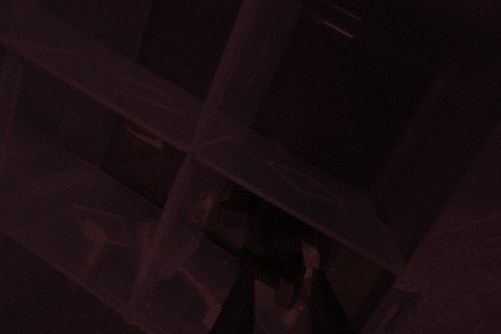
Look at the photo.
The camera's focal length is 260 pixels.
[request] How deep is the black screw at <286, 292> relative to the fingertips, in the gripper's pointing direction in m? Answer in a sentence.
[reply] Measured along the approach axis, the fingertips are short of the black screw at <286, 292> by 0.015 m.
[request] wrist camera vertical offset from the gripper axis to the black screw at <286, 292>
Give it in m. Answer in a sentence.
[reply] The vertical component of the black screw at <286, 292>'s offset from the gripper axis, in the wrist image, is 0.022 m down.
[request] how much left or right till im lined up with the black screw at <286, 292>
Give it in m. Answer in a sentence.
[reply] Taken left-right from the claw, the black screw at <286, 292> is located 0.003 m to the right.
